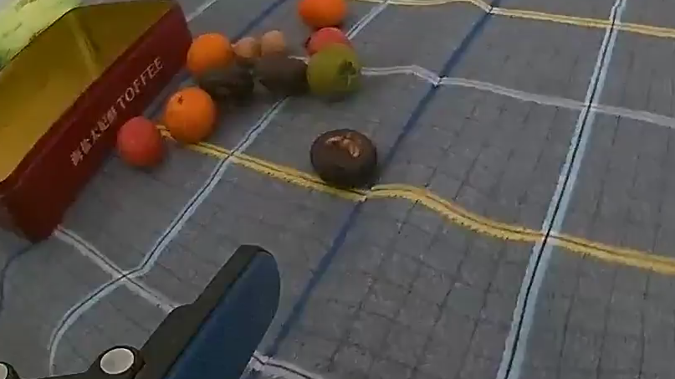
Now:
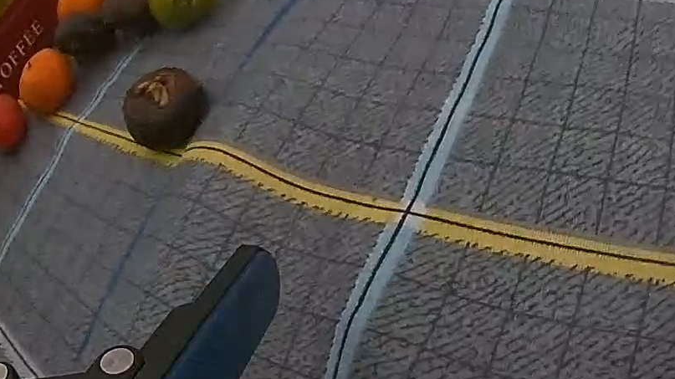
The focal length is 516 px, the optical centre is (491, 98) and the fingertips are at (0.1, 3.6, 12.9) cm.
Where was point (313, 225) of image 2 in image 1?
[485, 242]
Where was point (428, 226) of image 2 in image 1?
[562, 244]
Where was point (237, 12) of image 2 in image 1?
[382, 94]
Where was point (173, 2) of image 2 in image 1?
[334, 79]
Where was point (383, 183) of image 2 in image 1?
[528, 221]
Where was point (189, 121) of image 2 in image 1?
[371, 170]
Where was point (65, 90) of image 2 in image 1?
[210, 126]
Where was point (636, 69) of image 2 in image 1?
[669, 168]
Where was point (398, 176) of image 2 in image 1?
[537, 217]
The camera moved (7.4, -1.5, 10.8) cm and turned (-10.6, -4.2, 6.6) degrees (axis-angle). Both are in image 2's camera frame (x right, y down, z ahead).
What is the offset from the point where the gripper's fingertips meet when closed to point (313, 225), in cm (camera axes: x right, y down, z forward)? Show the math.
Match in image 1: (485, 242)
Lens distortion: large, but it has little effect on this depth
With the camera's turn undone = (485, 242) rotated by (10.6, 4.2, -6.6) degrees = (533, 141)
Shift in x = 533 - 313 = 220 px
Pixels from centre = 533 - 491 = 42 px
Depth = (focal length * move right - pixels from centre * move ahead) / shift = (516 * 7.4 - 42 * 10.8) / 220 = (3818.4 - 453.6) / 220 = 3364.8 / 220 = 15.3 cm
Right of the camera ≈ -5.7 cm
Down from the camera ≈ 4.0 cm
From the fingertips = (right, down, depth) - fingertips = (-5.7, 4.0, 15.3) - (0.1, 3.6, 12.9) = (-5.8, 0.4, 2.4) cm
Between the fingers? no
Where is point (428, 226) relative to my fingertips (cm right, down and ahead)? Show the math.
Match in image 1: (562, 244)
Lens distortion: small
With the camera's turn undone = (562, 244) rotated by (10.6, 4.2, -6.6) degrees = (609, 135)
Shift in x = 609 - 428 = 181 px
Pixels from centre = 609 - 491 = 118 px
Depth = (focal length * move right - pixels from centre * move ahead) / shift = (516 * 7.4 - 118 * 10.8) / 181 = (3818.4 - 1274.4) / 181 = 2544 / 181 = 14.1 cm
Right of the camera = (x - centre x) * depth / focal length = (428 - 491) * 14.1 / 516 = -1.7 cm
Down from the camera = (y - centre y) * depth / focal length = (226 - 98) * 14.1 / 516 = 3.5 cm
From the fingertips = (right, down, depth) - fingertips = (-1.7, 3.5, 14.1) - (0.1, 3.6, 12.9) = (-1.8, -0.1, 1.2) cm
Between the fingers? maybe
